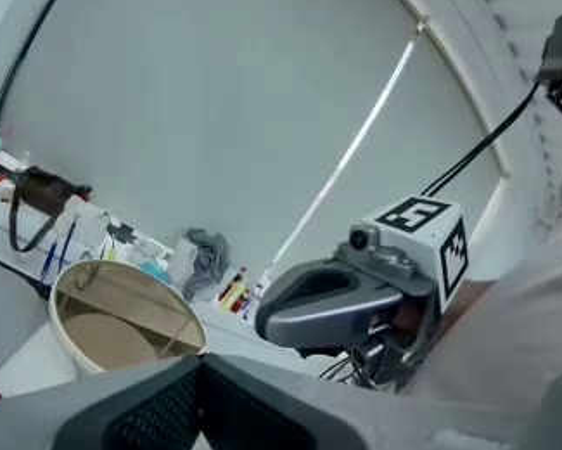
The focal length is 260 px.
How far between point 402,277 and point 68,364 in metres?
0.849

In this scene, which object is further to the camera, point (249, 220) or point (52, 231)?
point (249, 220)

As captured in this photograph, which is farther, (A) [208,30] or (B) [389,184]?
(B) [389,184]

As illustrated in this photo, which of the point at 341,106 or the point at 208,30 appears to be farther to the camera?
the point at 341,106

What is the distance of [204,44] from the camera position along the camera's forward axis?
3.580ft

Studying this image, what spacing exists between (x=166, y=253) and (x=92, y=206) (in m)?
0.478

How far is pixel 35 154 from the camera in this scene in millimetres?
906

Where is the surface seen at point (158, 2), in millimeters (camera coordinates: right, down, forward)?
(-517, -1093, 939)

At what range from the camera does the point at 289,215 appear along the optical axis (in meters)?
1.543

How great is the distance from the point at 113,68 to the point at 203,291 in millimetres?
1222

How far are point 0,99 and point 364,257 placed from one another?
64.91 inches

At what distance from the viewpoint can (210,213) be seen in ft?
4.436

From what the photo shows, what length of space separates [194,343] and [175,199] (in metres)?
0.719

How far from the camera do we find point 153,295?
3.669ft

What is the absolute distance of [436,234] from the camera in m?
0.194

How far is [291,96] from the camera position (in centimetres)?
134.1

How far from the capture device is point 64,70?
85.7cm

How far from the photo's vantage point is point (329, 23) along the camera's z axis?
4.279 feet

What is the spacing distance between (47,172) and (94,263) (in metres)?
0.592

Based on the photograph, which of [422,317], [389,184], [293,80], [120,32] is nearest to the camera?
[422,317]

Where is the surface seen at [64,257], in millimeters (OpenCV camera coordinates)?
(-967, 149, 912)

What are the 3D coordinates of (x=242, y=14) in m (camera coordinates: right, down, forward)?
(-0.132, -1.066, 1.117)

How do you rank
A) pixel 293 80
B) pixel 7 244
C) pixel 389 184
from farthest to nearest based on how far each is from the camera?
pixel 389 184 > pixel 293 80 > pixel 7 244
